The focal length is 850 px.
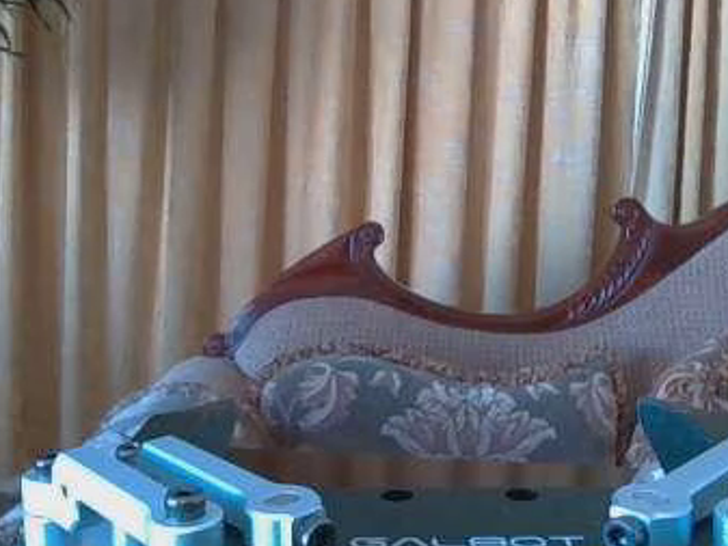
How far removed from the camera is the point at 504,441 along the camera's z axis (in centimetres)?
158.2

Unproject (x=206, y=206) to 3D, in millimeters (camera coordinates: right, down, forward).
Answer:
(-445, -193, 2434)

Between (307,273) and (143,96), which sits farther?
(143,96)

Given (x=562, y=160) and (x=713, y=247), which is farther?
(x=562, y=160)

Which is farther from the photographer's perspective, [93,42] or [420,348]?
[93,42]

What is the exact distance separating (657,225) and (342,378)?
0.78 m

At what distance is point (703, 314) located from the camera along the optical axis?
1761 millimetres

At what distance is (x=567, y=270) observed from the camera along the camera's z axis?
237.4cm

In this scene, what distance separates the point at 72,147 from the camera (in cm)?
239.6

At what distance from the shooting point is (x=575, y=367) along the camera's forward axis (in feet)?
5.46

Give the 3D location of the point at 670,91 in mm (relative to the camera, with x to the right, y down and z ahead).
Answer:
(851, -503, 2298)

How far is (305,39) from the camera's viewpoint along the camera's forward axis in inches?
92.22

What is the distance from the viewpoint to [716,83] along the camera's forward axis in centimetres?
232.1

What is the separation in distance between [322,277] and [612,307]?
63.1 cm

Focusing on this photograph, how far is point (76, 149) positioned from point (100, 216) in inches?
7.79

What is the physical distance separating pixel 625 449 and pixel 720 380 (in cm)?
22.6

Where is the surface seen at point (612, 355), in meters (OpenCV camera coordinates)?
(0.493, 0.161, 1.680)

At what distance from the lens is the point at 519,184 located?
2.36 m

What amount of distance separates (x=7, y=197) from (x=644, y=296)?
68.26 inches

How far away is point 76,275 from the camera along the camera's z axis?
7.988 ft

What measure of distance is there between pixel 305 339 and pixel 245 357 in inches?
6.20
